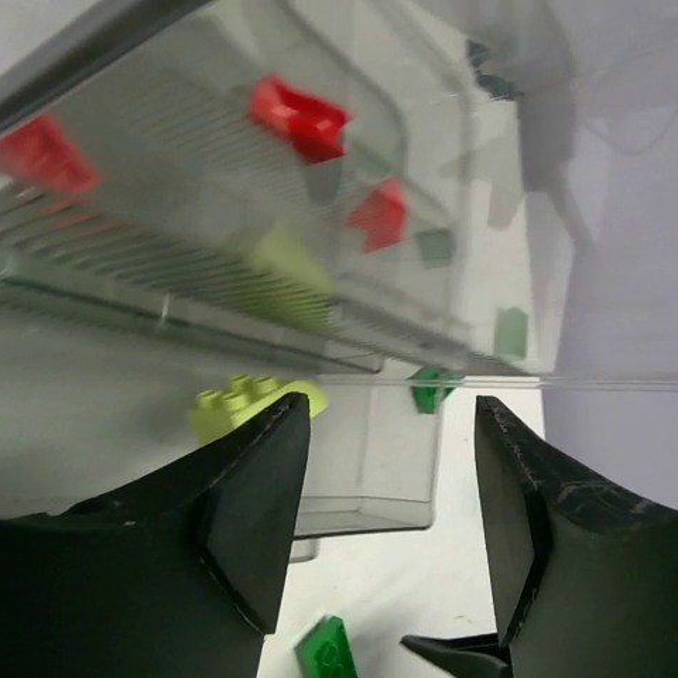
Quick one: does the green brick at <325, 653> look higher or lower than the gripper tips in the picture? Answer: Lower.
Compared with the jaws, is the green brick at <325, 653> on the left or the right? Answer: Left.
